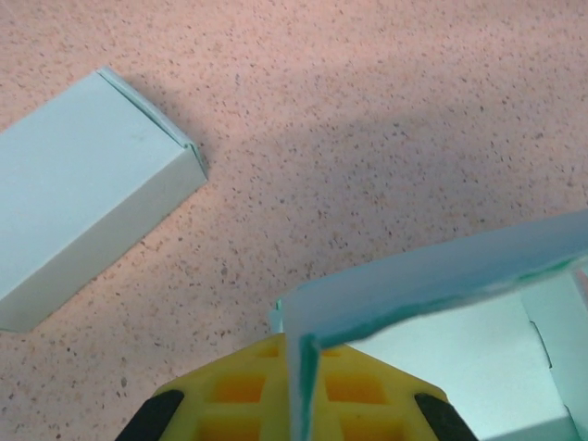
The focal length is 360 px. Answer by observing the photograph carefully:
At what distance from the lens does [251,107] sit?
0.960 ft

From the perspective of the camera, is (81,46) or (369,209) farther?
(81,46)

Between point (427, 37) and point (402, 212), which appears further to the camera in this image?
point (427, 37)

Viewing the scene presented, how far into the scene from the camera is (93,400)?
204 mm

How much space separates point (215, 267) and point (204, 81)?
16.6 cm

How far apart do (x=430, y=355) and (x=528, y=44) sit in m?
0.291

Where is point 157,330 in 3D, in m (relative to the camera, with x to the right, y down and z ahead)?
(-0.083, 0.067, 0.220)

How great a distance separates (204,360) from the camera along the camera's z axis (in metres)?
0.212

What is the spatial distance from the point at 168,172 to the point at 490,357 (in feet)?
0.701

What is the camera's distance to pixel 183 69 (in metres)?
0.313

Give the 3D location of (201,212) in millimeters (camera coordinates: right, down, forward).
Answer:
(-65, -6, 253)

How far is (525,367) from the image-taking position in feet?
0.613

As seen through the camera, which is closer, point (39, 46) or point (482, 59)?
point (482, 59)

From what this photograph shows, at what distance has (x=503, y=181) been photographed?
0.258m

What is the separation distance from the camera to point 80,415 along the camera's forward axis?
0.201 metres

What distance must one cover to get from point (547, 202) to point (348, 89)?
17.1cm

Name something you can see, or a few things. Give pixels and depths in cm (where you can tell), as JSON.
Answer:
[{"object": "paper box", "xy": [461, 277]}, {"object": "table", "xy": [369, 110], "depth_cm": 28.8}, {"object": "closed box", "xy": [81, 194], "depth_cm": 21.3}]

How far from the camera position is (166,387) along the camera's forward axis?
0.065 metres
